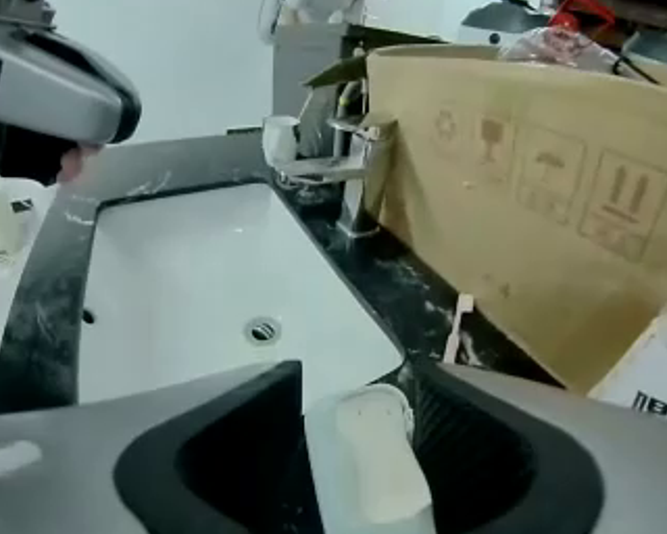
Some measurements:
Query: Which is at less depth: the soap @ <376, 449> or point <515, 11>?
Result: the soap @ <376, 449>
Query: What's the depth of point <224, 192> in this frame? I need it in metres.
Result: 0.550 metres
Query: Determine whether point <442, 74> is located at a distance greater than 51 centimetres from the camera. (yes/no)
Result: no
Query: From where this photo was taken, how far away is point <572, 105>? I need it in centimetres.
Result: 16.0 centimetres
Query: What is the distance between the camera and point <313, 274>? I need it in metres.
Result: 0.420 metres
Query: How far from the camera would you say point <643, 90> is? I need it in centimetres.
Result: 11.4 centimetres
